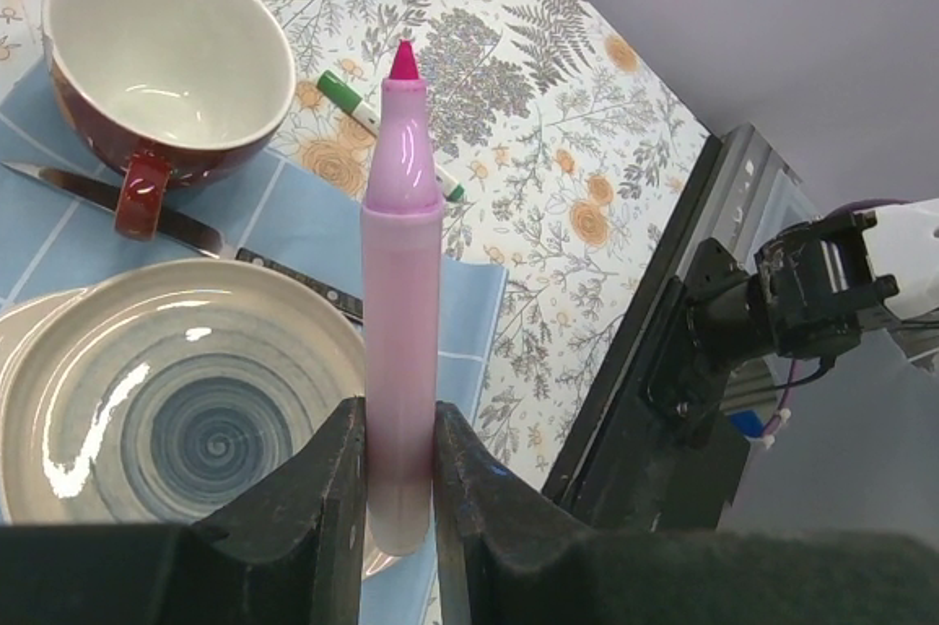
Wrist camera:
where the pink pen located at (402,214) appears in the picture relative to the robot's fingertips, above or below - Above
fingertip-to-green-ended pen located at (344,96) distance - 328mm
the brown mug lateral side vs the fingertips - Left
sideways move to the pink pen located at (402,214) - Right 1mm
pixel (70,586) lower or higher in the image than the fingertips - Lower
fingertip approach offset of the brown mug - 252mm
